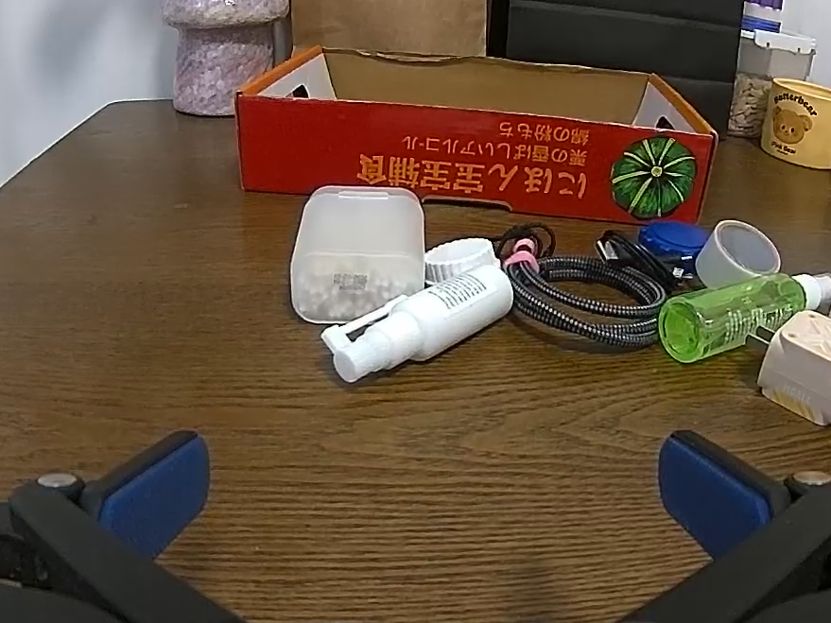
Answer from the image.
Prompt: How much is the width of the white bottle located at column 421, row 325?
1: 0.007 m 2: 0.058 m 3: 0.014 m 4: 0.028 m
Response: 4: 0.028 m

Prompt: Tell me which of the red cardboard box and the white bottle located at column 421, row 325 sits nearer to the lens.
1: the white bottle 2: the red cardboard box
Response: 1: the white bottle

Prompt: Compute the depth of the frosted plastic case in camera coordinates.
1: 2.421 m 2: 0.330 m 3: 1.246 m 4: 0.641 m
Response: 2: 0.330 m

